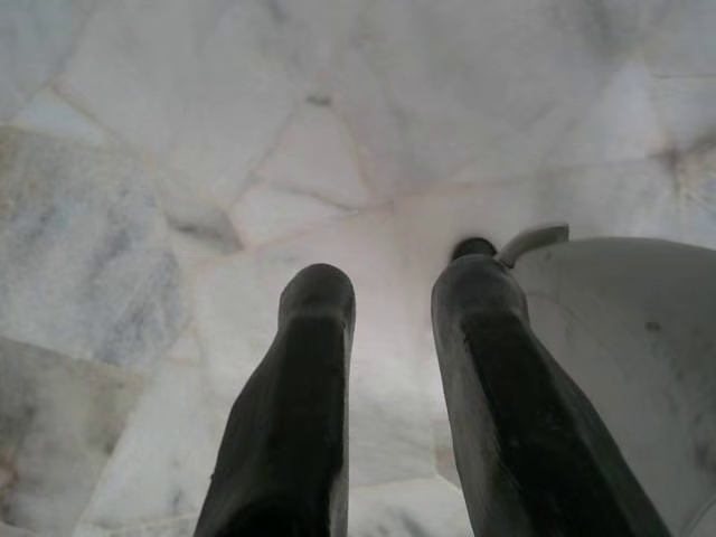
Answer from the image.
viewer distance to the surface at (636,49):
0.546 metres.
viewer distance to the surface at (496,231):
0.584 metres.
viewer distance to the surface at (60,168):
0.634 metres.
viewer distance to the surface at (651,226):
0.572 metres.
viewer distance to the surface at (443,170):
0.579 metres.
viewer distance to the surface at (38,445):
0.691 metres.
